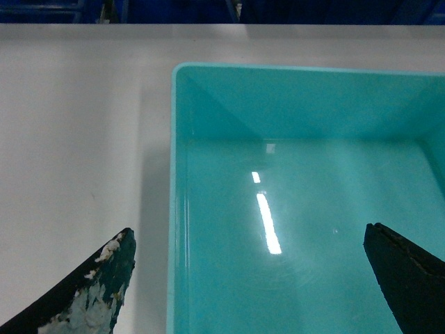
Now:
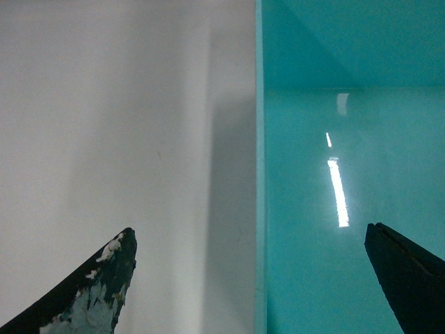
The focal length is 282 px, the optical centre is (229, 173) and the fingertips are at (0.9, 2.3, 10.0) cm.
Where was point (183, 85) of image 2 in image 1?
[115, 134]
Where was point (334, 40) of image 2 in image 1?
[235, 106]
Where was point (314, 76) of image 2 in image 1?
[225, 130]
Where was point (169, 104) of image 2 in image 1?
[102, 151]
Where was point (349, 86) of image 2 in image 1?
[252, 137]
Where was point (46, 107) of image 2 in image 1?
out of view
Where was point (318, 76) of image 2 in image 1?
[228, 130]
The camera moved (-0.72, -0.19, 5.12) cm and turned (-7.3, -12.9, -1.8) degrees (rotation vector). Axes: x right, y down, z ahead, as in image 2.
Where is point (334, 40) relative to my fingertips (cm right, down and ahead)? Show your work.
In image 1: (235, 106)
Lens distortion: small
Without the rotation = (235, 106) rotated by (7.3, 12.9, 1.8) degrees = (304, 65)
Parallax in x = 304 - 334 = -30 px
Pixels from centre = 304 - 229 = 75 px
Depth = (focal length * move right - pixels from centre * move ahead) / parallax = (282 * (-0.72) - 75 * 5.12) / (-30) = (-203.04 - 384) / (-30) = -587.04 / (-30) = 19.6 cm
Right of the camera = (x - centre x) * depth / focal length = (334 - 229) * 19.6 / 282 = 7.3 cm
Down from the camera = (y - centre y) * depth / focal length = (40 - 173) * 19.6 / 282 = -9.2 cm
Offset = (right, down, depth) - fingertips = (7.3, -9.2, 19.6) - (0.9, 2.3, 10.0) = (6.4, -11.5, 9.6) cm
Between the fingers? no
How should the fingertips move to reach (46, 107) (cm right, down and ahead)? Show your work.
In image 1: out of view, so can't triangulate
Depth by eye: about 27.1 cm
Right of the camera = (x - centre x) * depth / focal length = (46 - 229) * 27.1 / 282 = -17.6 cm
Down from the camera = (y - centre y) * depth / focal length = (107 - 173) * 27.1 / 282 = -6.3 cm
Offset = (right, down, depth) - fingertips = (-17.6, -6.3, 27.1) - (0.9, 2.3, 10.0) = (-18.5, -8.6, 17.1) cm
Between the fingers? no
